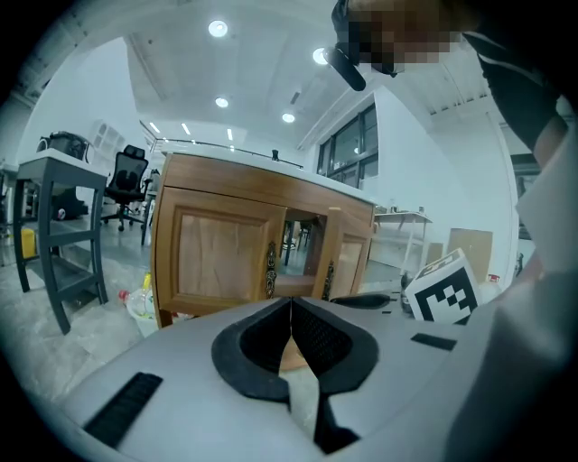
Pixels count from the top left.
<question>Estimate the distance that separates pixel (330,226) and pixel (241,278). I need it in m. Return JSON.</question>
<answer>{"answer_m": 0.217}</answer>
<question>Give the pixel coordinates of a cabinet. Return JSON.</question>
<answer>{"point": [226, 248]}</answer>
